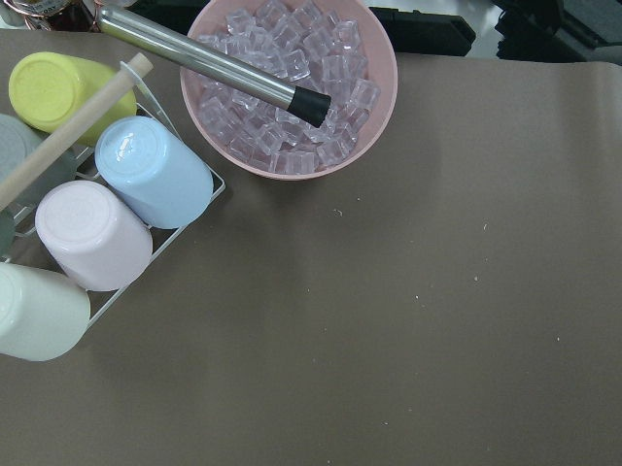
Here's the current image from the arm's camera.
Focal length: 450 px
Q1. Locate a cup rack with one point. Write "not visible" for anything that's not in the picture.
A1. column 204, row 200

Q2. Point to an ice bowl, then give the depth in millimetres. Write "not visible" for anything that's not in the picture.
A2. column 379, row 107, 451 millimetres

